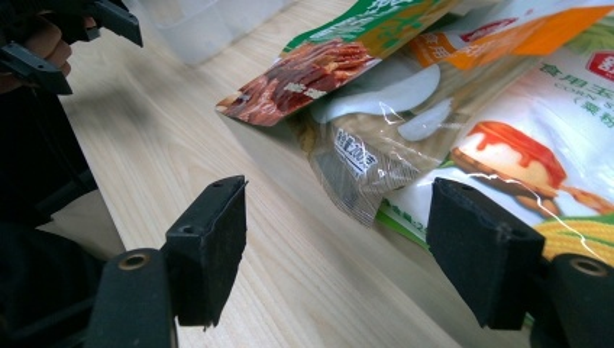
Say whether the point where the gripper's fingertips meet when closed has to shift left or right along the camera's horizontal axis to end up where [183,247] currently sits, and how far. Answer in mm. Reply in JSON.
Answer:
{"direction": "left", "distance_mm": 35}

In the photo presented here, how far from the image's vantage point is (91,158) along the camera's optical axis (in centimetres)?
29.5

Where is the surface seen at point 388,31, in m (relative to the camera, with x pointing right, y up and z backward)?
(0.060, 0.105, -0.228)

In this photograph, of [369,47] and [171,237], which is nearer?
[171,237]

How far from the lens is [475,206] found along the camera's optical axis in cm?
7.9

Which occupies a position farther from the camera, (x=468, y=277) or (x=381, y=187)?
(x=381, y=187)

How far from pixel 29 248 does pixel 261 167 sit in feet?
0.766

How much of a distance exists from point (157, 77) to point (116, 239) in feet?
0.624

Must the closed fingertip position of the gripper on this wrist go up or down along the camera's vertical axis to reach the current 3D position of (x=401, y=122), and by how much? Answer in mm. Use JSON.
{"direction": "up", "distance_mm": 34}

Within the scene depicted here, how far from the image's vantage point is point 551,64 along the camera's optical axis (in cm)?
16.6

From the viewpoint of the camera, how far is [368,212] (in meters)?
0.149

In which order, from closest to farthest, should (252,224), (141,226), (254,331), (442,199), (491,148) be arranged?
(442,199) → (491,148) → (254,331) → (252,224) → (141,226)

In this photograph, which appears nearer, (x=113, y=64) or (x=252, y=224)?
(x=252, y=224)

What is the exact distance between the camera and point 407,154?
0.142 m

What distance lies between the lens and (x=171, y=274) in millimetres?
69

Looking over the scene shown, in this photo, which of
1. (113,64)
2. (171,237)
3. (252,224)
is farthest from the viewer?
(113,64)

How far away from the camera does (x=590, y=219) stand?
0.108 m

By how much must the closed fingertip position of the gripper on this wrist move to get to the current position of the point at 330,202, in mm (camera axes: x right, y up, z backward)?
(7, -9, -85)

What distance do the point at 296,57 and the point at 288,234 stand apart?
14.9 cm

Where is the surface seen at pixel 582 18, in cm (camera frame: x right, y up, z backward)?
(12.1, 6.9, -13.7)

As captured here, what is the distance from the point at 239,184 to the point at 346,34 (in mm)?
199

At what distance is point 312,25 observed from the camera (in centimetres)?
34.3

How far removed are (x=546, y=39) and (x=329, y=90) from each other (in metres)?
0.107

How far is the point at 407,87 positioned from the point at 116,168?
0.820ft

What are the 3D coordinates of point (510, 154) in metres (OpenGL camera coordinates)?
(0.082, 0.008, -0.126)

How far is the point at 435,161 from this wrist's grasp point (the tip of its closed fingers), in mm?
55

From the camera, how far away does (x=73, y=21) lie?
0.894 feet
